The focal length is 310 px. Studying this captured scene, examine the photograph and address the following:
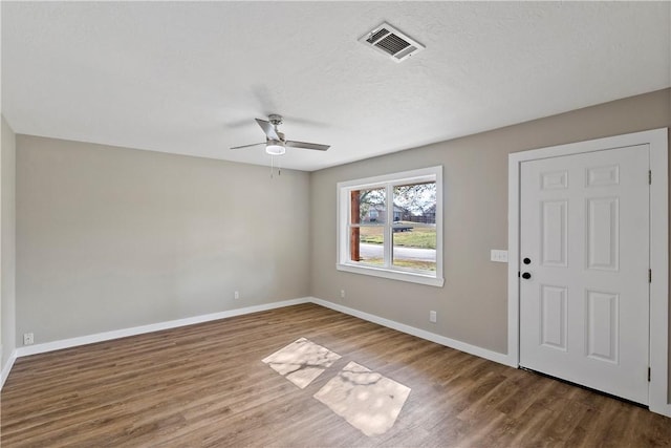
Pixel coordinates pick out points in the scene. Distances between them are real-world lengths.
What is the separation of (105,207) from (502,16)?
184 inches

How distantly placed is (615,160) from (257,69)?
3000 millimetres

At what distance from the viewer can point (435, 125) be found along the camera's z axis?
328 cm

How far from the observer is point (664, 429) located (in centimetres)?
221

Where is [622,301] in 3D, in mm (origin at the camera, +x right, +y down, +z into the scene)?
(2398, 649, 2602)

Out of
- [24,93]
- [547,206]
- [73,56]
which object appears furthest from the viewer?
[547,206]

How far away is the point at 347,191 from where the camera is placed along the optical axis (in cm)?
548

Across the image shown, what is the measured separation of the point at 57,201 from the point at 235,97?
2.94m

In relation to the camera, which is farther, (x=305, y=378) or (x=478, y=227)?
(x=478, y=227)

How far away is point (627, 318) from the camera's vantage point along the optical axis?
258cm

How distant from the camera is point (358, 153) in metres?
4.56

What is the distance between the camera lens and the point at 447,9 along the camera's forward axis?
152cm

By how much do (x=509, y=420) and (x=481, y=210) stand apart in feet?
6.74

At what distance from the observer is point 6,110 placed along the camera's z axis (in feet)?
9.32

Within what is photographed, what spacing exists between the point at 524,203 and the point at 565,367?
1.60 m

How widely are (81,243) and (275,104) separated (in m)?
3.21

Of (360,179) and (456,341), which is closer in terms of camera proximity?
(456,341)

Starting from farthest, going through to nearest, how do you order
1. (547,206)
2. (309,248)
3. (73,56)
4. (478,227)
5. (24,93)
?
(309,248), (478,227), (547,206), (24,93), (73,56)

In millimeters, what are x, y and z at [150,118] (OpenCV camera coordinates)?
(-1826, -1045, 3070)

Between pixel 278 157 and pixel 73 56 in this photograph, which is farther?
pixel 278 157

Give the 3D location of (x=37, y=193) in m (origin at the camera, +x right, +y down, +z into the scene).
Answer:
(-3.52, -0.36, 3.67)

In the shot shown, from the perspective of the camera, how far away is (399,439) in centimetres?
215

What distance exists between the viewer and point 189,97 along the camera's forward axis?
257 cm
